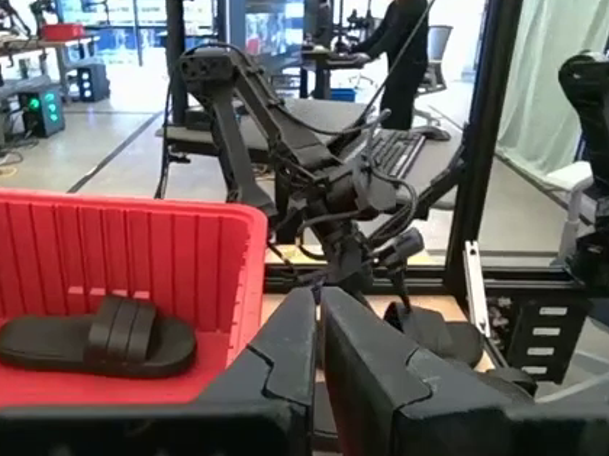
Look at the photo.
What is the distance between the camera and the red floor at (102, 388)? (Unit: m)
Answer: I'd estimate 0.568 m.
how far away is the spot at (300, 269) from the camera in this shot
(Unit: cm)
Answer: Depth: 86.1 cm.
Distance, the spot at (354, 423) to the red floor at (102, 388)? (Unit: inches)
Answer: About 22.8 in apart.
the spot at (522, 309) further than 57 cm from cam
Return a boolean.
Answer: True
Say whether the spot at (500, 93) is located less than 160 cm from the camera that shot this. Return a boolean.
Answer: True
